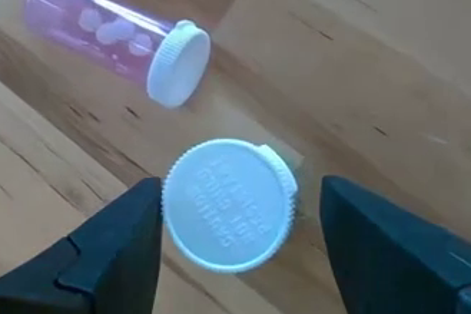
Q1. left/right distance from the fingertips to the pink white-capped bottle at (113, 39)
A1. 45 millimeters to the left.

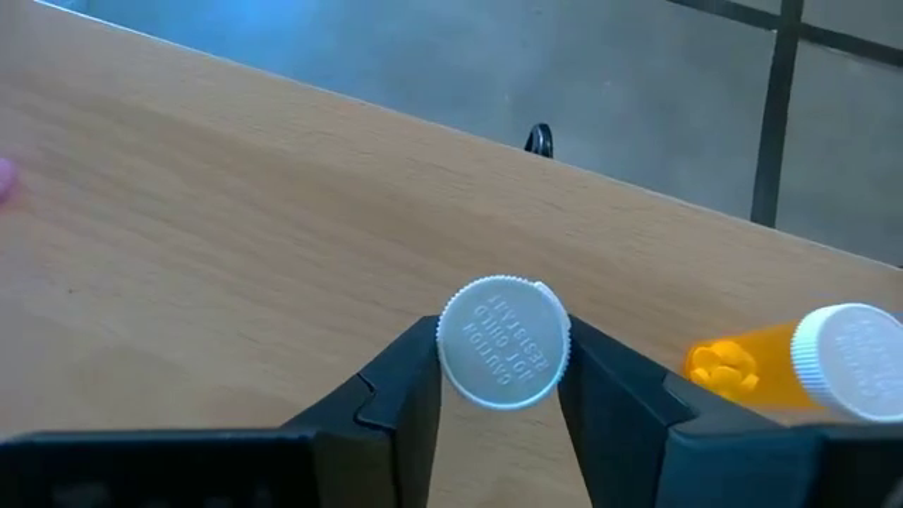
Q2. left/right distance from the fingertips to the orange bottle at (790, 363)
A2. 70 millimeters to the right.

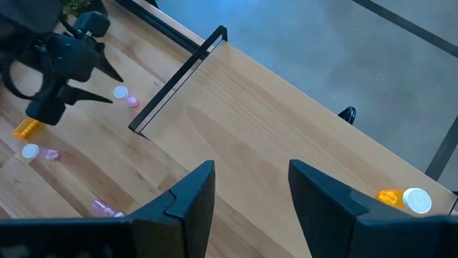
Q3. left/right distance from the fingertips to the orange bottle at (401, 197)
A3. 185 millimeters to the right.

